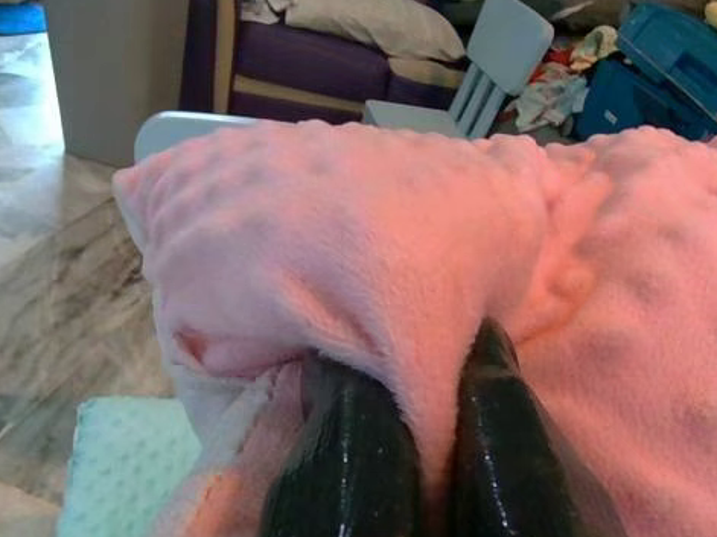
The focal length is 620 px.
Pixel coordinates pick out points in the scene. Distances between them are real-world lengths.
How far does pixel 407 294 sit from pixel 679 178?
9.8 cm

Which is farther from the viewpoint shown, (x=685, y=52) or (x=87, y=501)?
(x=685, y=52)

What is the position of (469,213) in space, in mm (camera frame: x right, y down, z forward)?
(17, -8, 94)

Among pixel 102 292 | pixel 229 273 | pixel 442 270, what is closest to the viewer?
pixel 442 270

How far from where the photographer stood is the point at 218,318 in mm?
108

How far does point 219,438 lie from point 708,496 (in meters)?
0.070

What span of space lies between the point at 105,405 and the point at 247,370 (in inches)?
25.22

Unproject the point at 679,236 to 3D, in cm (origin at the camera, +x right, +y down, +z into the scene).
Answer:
(6.1, -0.6, 11.6)

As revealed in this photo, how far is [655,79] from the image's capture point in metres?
1.227

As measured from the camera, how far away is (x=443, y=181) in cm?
10.1

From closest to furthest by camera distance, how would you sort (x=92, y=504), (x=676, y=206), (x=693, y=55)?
(x=676, y=206) → (x=92, y=504) → (x=693, y=55)

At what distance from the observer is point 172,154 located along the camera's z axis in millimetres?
163

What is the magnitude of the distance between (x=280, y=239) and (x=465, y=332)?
0.030m

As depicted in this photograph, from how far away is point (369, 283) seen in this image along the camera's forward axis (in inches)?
2.90

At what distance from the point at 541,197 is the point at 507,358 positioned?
60 mm

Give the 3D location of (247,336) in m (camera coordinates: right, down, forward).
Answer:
(-0.018, 0.011, 0.100)

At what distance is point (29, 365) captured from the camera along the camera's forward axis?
1.151 metres

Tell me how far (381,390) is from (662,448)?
0.047 m

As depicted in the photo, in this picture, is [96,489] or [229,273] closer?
[229,273]

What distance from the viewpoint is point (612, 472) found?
87 millimetres

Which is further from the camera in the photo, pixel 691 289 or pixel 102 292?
pixel 102 292

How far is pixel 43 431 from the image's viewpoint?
1047mm

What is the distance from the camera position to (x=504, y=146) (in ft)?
0.500
